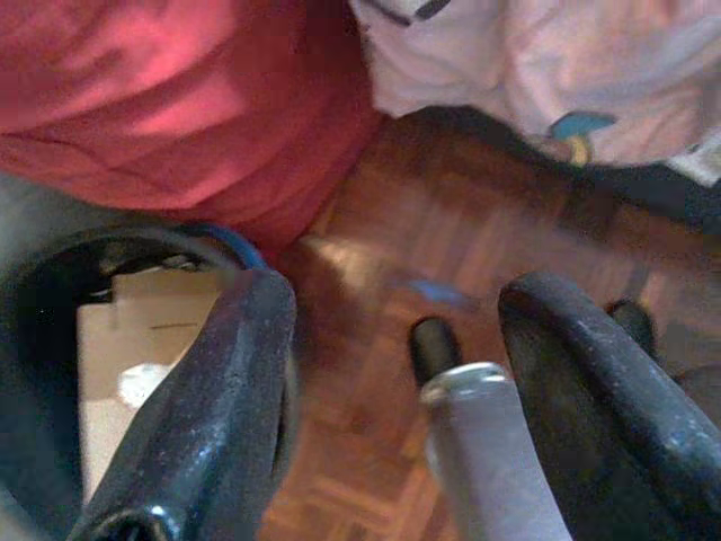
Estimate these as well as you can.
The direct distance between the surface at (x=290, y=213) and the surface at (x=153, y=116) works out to 25.1 cm.
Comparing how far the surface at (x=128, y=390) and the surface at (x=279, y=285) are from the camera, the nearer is the surface at (x=279, y=285).
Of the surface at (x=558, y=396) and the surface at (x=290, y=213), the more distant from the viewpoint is the surface at (x=290, y=213).
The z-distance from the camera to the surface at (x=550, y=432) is 8.0 cm.
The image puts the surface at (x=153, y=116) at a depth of 25.1 cm.
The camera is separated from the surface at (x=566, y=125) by 32.1 cm.
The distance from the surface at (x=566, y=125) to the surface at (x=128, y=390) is 45.2 cm.
